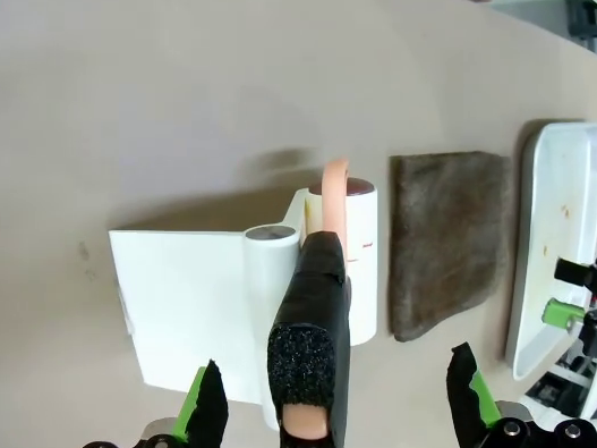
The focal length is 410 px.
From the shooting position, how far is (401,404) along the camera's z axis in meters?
0.401

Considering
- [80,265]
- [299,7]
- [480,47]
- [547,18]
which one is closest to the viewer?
[80,265]

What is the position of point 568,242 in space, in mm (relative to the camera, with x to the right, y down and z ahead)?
(439, 27, 571)

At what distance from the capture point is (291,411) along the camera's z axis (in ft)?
0.402

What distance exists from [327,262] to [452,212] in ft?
0.791

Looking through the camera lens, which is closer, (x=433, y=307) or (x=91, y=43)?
(x=91, y=43)

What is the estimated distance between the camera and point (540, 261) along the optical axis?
0.518m

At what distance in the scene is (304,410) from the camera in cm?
12.2

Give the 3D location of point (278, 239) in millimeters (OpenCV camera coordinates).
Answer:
(-9, 7, 173)

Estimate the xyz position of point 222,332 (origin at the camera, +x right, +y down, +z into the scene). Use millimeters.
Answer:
(-40, 57, 208)

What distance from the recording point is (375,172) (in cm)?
31.4

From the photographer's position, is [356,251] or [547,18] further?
[547,18]

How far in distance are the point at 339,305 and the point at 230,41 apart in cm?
18.0

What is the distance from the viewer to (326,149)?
286mm

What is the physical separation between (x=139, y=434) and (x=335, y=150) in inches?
9.68

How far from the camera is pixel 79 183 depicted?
0.664 feet

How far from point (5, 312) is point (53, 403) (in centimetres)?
6.8

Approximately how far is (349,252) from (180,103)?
0.131 m

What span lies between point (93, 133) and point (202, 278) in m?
0.099

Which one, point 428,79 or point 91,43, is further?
point 428,79

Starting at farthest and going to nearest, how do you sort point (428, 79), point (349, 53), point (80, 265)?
point (428, 79) > point (349, 53) > point (80, 265)

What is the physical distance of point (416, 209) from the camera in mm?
329

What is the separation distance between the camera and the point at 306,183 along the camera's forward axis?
0.282 metres
